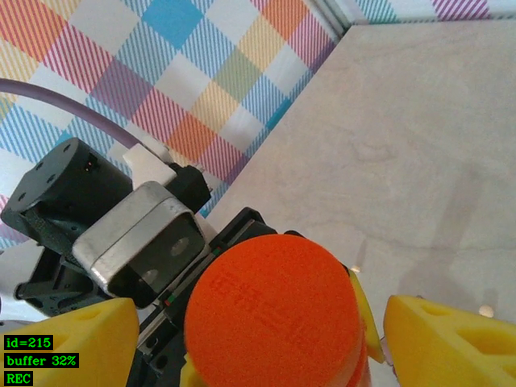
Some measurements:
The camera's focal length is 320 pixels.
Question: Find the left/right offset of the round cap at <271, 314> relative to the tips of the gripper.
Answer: Right: 0.3 cm.

